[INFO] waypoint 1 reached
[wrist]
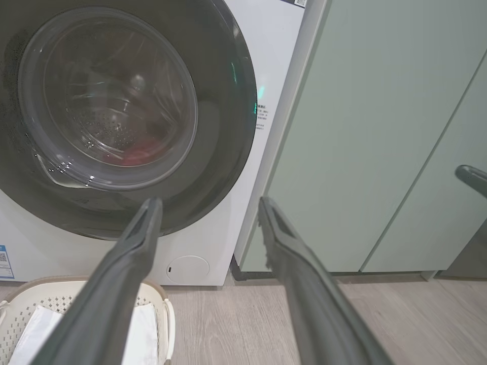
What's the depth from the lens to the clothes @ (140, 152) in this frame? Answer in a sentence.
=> The camera is separated from the clothes @ (140, 152) by 49.1 cm.
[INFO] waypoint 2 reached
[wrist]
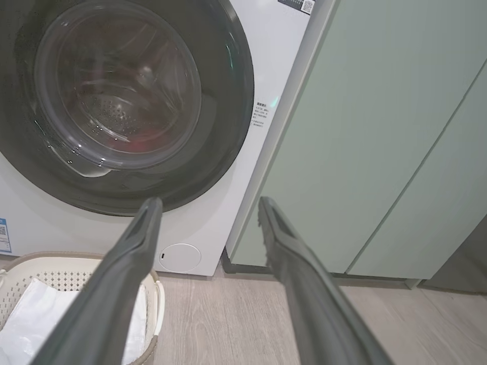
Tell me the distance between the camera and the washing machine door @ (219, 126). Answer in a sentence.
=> The depth at the washing machine door @ (219, 126) is 47.5 cm.
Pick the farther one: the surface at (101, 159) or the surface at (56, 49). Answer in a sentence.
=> Of the two, the surface at (101, 159) and the surface at (56, 49), the farther is the surface at (101, 159).
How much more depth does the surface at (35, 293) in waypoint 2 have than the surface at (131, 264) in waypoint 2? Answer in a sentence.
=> The surface at (35, 293) in waypoint 2 is farther from the camera than the surface at (131, 264) in waypoint 2 by 40.1 cm.
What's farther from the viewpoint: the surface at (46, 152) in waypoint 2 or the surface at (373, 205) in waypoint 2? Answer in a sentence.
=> Checking the surface at (46, 152) in waypoint 2 against the surface at (373, 205) in waypoint 2, the farther from the camera turns out to be the surface at (373, 205) in waypoint 2.
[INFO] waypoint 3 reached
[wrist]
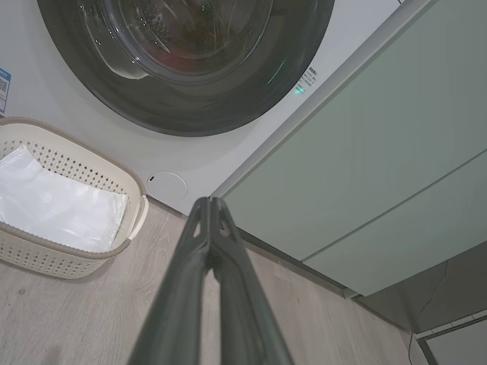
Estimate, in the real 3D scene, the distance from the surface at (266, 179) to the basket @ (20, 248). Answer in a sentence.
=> The surface at (266, 179) and the basket @ (20, 248) are 52.6 cm apart.
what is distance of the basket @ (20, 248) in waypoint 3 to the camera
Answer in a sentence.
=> The z-distance from the camera to the basket @ (20, 248) in waypoint 3 is 34.6 cm.
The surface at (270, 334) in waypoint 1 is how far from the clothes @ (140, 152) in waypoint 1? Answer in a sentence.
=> The actual distance between the clothes @ (140, 152) in waypoint 1 and the surface at (270, 334) in waypoint 1 is close to 55.5 cm.
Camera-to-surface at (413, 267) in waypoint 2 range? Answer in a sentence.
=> From where the picture was taken, the surface at (413, 267) in waypoint 2 is about 96.4 cm away.
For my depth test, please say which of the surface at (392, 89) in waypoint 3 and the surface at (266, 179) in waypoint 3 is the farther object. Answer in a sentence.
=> When the surface at (392, 89) in waypoint 3 and the surface at (266, 179) in waypoint 3 are compared by camera distance, the farther is the surface at (266, 179) in waypoint 3.
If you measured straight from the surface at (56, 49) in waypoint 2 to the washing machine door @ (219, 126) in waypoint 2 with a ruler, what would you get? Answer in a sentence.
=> The estimated distance from the washing machine door @ (219, 126) in waypoint 2 to the surface at (56, 49) in waypoint 2 is 31.9 cm.
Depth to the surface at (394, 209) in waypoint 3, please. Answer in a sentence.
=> Seen from the camera, the surface at (394, 209) in waypoint 3 lies at a depth of 77.6 cm.
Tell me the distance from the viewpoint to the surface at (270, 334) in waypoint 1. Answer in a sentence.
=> The z-distance from the camera to the surface at (270, 334) in waypoint 1 is 65.4 cm.
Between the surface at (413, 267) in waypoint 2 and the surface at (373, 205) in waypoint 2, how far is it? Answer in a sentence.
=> A string stretched from the surface at (373, 205) in waypoint 2 to the surface at (413, 267) in waypoint 2 would measure 41.4 cm.
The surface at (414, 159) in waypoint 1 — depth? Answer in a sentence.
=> The surface at (414, 159) in waypoint 1 has a depth from the camera of 66.7 cm.
